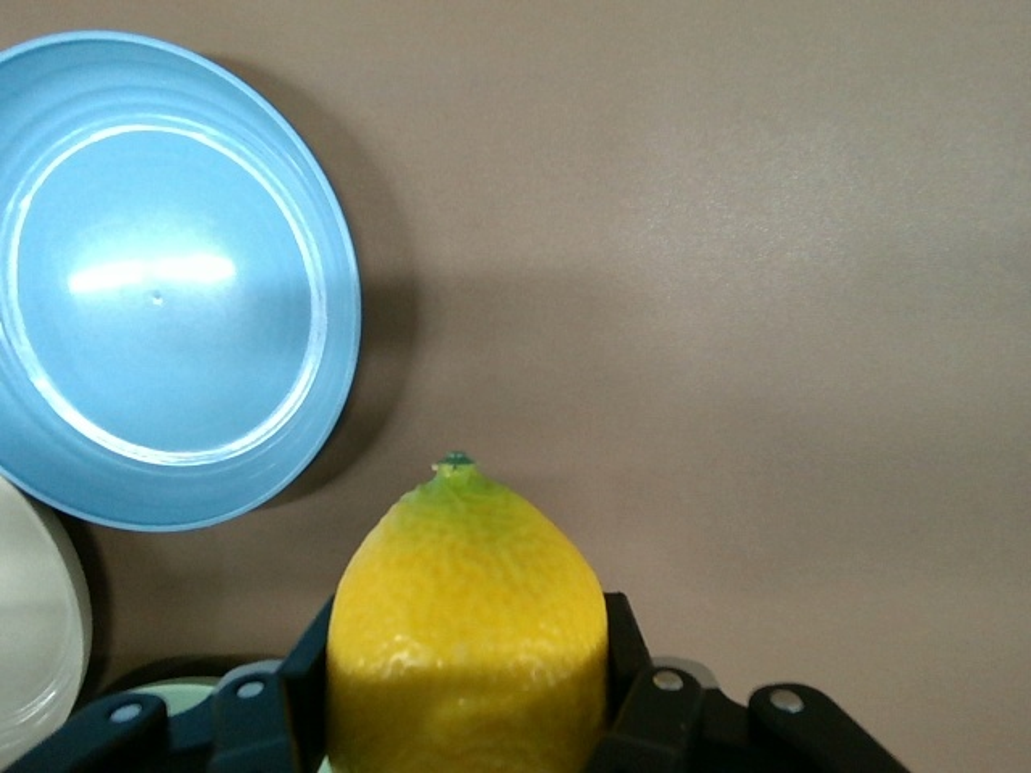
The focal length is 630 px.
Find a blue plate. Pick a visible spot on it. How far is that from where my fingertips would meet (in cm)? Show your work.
Where the fingertips would meet: pixel (477, 616), depth ≈ 16.4 cm
Blue plate: pixel (161, 276), depth ≈ 26.8 cm
Ahead = object depth − fingertip depth = 26.8 − 16.4 = 10.4 cm
Right of the fingertips ≈ -14.4 cm
Down from the fingertips ≈ -10.9 cm
Distance = √(ahead² + right² + down²) = √(10.4² + (-14.4)² + (-10.9)²) = 20.8 cm
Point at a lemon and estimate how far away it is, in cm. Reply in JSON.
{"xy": [466, 627], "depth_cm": 10.5}
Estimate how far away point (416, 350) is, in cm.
26.9
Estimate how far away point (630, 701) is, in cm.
10.5
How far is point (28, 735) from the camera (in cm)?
29.9
